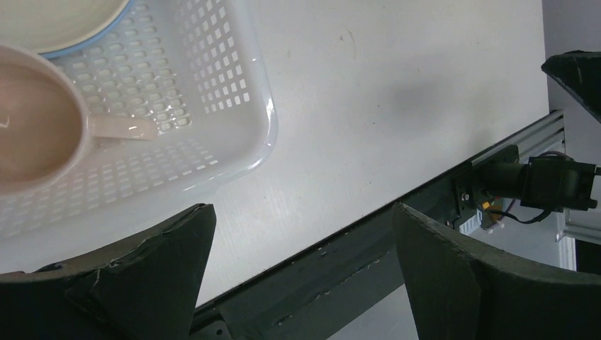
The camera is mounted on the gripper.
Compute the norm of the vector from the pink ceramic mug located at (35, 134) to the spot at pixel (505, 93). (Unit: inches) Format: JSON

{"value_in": 27.6}

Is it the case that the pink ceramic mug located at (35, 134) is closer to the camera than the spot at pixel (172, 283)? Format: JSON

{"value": false}

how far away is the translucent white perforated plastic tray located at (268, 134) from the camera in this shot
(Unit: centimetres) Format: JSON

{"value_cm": 23.4}

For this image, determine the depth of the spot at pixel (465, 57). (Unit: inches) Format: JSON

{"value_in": 19.6}

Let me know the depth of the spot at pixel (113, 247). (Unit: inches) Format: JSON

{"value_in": 3.6}

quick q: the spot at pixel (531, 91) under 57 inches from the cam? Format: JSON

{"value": true}

